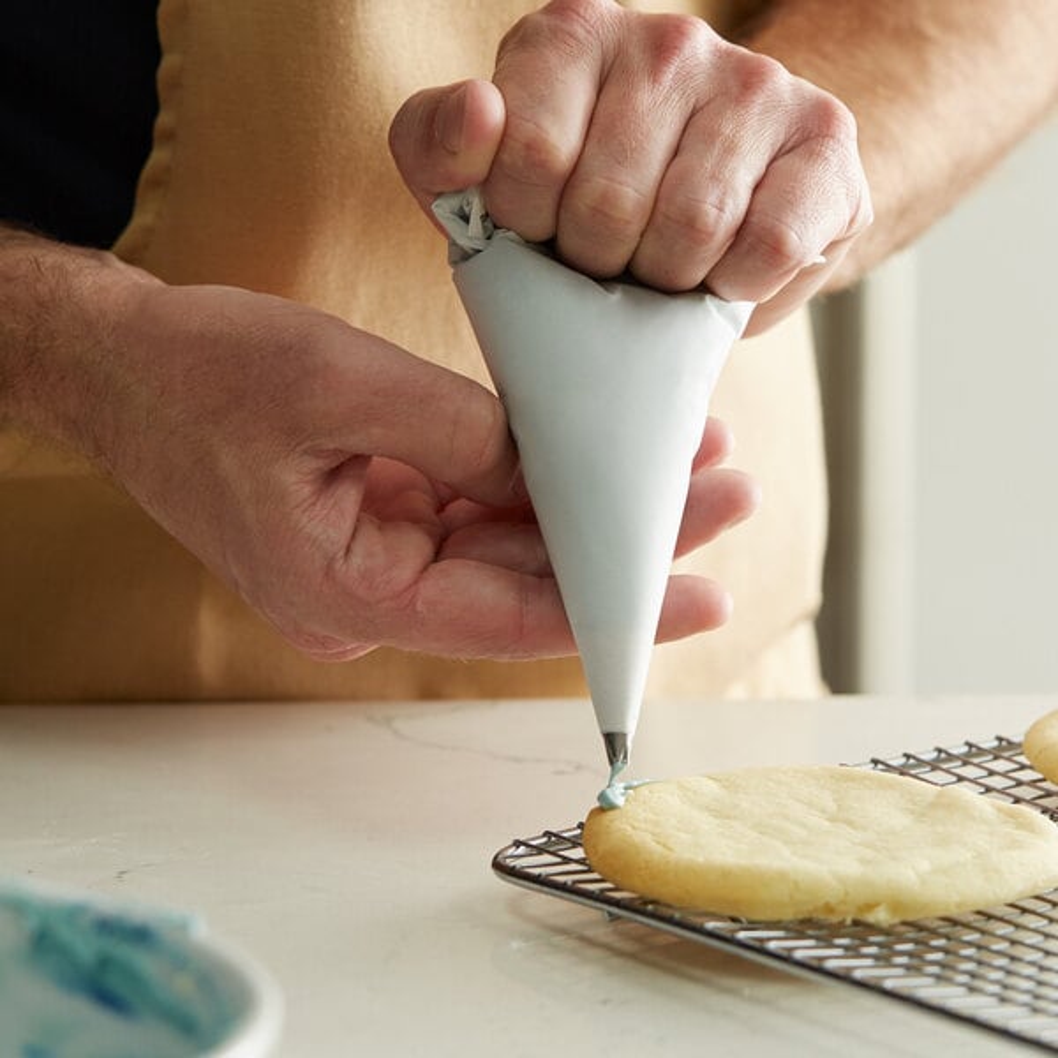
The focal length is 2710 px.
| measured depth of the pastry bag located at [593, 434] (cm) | 77.2 |
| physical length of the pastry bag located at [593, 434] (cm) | 17.0 |
